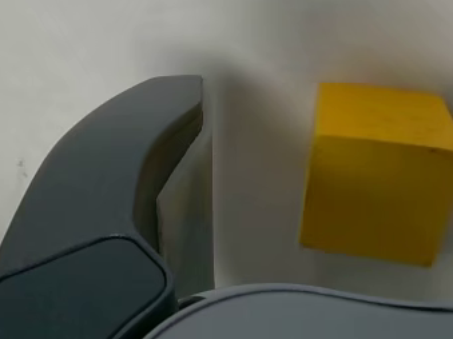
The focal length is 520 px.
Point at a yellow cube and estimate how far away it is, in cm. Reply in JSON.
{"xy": [381, 172], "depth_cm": 13.8}
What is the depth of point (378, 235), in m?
0.15
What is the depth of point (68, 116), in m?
0.20
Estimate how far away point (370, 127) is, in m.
0.14
